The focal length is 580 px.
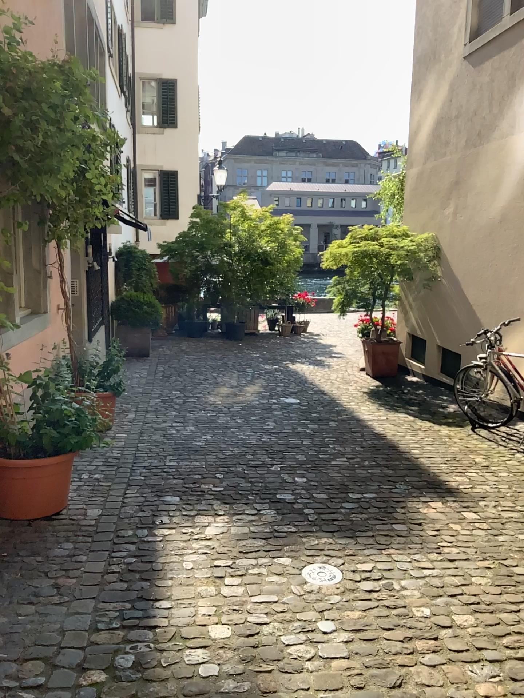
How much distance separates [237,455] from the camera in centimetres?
458

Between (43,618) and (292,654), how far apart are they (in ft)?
3.27

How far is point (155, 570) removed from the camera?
273 centimetres

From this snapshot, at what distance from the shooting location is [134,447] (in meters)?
4.68

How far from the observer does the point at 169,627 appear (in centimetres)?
228

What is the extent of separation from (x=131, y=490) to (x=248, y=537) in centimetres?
100

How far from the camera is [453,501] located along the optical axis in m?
3.77

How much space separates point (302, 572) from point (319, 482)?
1.31 metres

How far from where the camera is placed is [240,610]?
241cm

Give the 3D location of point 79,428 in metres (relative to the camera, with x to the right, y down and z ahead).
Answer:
(-1.09, 0.48, 3.47)

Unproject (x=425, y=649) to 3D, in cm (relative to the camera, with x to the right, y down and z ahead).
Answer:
(62, 114, 221)

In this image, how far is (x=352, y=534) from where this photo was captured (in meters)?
3.20

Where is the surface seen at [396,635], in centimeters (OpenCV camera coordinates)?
(52, 113, 229)

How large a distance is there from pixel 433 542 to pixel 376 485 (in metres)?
0.91

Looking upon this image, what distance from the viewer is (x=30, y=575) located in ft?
8.75

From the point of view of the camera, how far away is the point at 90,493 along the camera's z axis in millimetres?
3682
